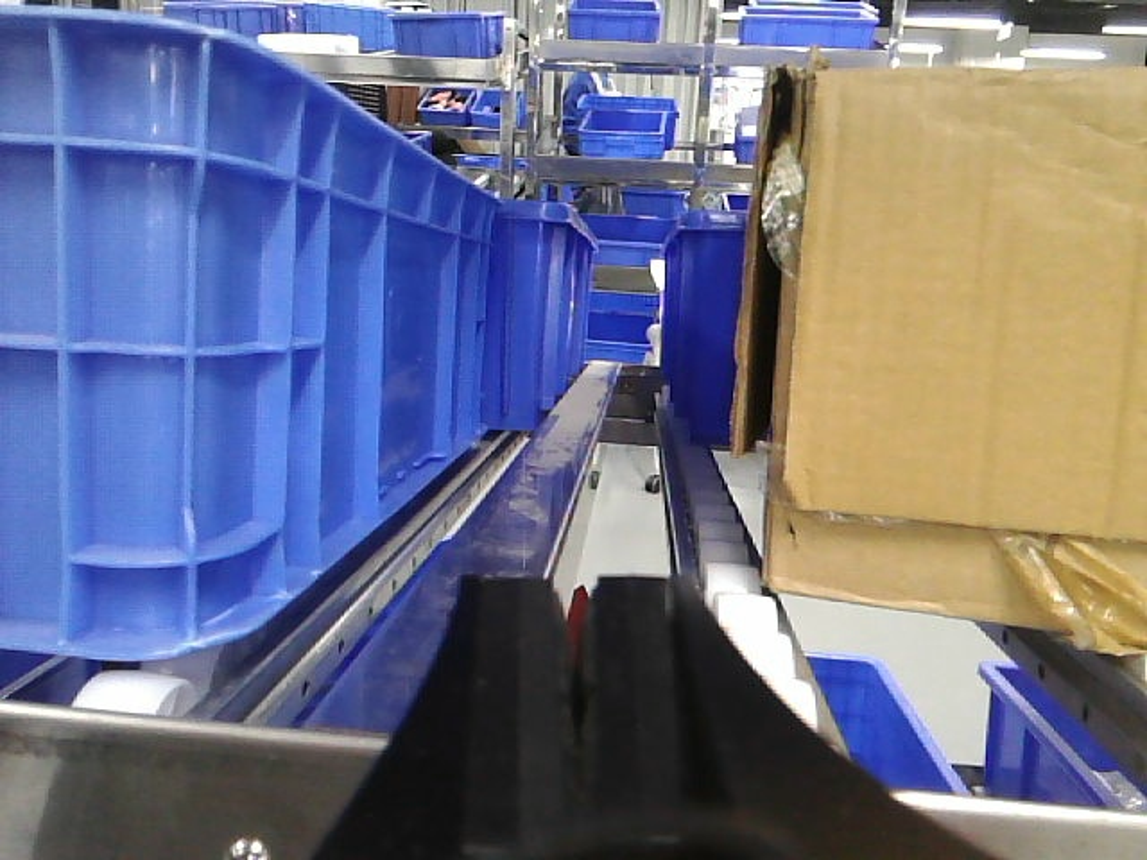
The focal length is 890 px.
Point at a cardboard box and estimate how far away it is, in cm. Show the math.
Pixel: (968, 305)
Endpoints: (939, 68), (939, 613)
Apparent size = 613 - 68 = 545 px
Physical size ≈ 18.9 cm
Distance from the camera = focal length × physical size / apparent size = 890 × 18.9 / 545 = 30.9 cm
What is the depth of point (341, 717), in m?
0.229
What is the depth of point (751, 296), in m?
0.349
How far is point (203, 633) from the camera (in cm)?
24.6
